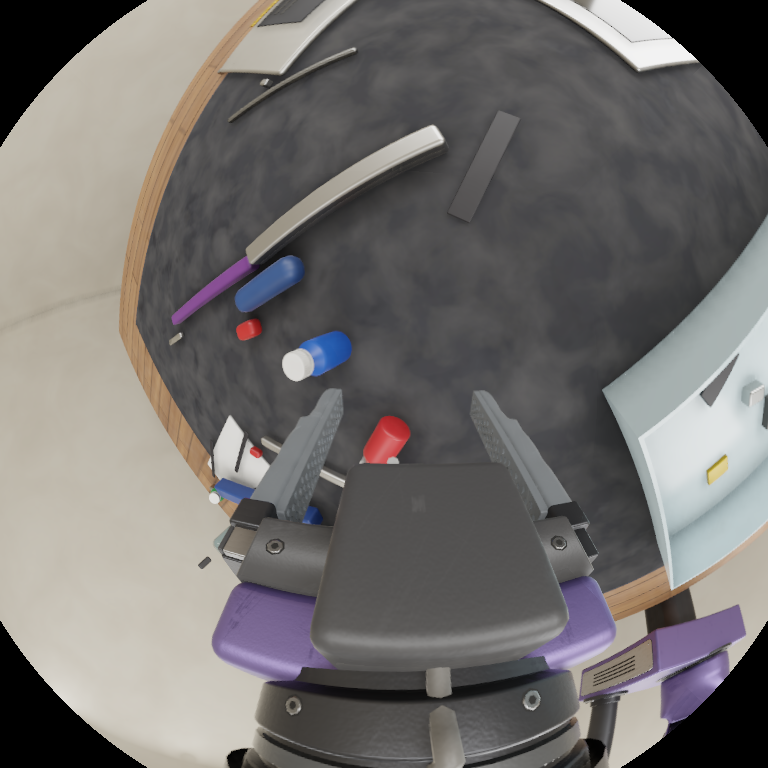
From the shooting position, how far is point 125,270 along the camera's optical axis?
42.4 centimetres

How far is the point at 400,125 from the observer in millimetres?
143

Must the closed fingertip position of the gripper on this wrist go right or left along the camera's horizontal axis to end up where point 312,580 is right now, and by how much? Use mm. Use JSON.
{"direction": "left", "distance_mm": 29}

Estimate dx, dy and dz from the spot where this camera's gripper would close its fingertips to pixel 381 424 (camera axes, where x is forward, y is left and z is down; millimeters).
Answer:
(51, 17, 21)

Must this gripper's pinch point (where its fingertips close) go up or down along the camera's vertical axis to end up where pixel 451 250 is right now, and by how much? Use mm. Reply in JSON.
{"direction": "up", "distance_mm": 105}

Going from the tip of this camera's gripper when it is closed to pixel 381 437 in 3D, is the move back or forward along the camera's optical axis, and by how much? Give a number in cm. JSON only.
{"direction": "forward", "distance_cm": 4.9}

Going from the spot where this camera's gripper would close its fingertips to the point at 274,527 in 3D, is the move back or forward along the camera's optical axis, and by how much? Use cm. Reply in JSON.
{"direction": "back", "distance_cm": 11.1}

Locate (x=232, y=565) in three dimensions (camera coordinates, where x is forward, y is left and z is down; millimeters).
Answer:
(56, 43, 51)

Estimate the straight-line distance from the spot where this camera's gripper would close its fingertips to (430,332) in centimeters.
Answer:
6.2

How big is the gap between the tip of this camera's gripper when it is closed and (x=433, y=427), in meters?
0.069

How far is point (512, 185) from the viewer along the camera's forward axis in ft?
0.444

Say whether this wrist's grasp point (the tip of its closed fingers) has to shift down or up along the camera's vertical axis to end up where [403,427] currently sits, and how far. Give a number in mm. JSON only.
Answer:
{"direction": "down", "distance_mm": 25}

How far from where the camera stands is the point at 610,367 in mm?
150

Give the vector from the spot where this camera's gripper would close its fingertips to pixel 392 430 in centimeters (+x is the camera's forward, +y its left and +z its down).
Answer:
(4.9, 0.8, 2.6)

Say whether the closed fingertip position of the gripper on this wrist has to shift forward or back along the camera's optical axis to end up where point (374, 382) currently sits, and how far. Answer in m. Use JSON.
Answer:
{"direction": "forward", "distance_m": 0.065}

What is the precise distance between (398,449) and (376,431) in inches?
0.94

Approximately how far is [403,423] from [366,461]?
0.171 feet

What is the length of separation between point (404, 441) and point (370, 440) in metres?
0.031

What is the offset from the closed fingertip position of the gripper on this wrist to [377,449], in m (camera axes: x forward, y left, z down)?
(0.054, 0.020, 0.043)

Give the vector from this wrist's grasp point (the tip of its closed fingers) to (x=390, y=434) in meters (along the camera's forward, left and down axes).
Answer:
(0.045, 0.009, 0.029)
